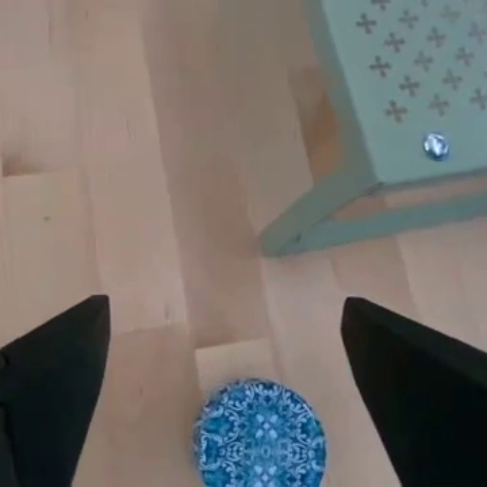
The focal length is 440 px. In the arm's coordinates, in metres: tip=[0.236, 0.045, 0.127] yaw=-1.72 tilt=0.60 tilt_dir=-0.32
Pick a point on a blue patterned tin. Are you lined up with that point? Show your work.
Blue patterned tin: pixel (260, 433)
Going straight down, the gripper lands at: (181, 331)
Gap right in the image ≈ 0.033 m
Gap up in the image ≈ -0.048 m
Image right, in the arm's axes = (cos(yaw), sin(yaw)) = (cos(-1.72), sin(-1.72)) = (-0.149, -0.989)
Image up, in the arm's axes = (-sin(yaw), cos(yaw)) = (0.989, -0.149)
Move = gap right × image right + gap up × image up = 0.033 × (-0.149, -0.989) + (-0.048) × (0.989, -0.149) = (-0.052, -0.025) m
Goal = tip + move = (0.236, 0.045) + (-0.052, -0.025) = (0.184, 0.020) m
Distance to move = √((-0.052)² + (-0.025)²) = 0.058 m
Lined up (within 0.02 m)? 0.058 ≥ 0.02, so no
